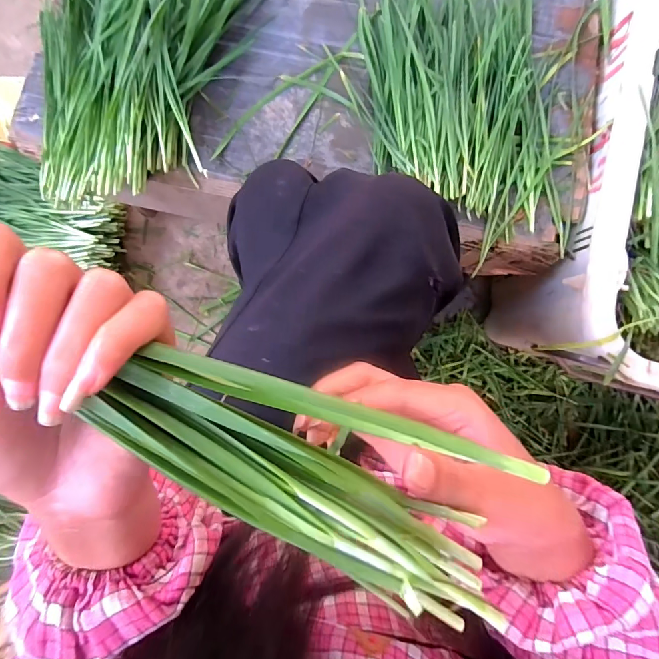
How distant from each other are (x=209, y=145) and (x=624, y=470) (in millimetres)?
806

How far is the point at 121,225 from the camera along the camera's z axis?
0.711 meters

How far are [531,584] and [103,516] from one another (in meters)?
0.198

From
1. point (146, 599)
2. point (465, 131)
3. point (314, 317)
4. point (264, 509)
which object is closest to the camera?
point (264, 509)

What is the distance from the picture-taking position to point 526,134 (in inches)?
19.77

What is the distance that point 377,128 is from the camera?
0.486 metres

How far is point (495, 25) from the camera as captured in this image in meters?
0.506

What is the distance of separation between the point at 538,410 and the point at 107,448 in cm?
79.5

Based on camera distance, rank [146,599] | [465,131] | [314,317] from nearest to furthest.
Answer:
[146,599]
[314,317]
[465,131]

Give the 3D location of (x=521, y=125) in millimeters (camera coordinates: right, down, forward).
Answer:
(235, -253, 501)

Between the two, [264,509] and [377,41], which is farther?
[377,41]

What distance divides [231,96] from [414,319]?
39.8cm

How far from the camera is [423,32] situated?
490 millimetres

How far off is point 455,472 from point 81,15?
0.637 meters

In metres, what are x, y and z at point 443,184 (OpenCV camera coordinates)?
(0.129, -0.168, 0.469)

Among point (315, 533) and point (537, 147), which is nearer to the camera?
point (315, 533)

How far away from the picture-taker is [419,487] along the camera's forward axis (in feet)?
0.481

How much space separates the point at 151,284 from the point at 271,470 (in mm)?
734

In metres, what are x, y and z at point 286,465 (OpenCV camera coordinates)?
(-0.014, 0.041, 0.133)

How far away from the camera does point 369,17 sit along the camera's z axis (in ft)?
1.656

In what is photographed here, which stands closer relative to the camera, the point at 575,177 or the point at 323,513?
the point at 323,513

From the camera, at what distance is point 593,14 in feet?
1.710

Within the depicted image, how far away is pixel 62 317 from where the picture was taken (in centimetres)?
11.2
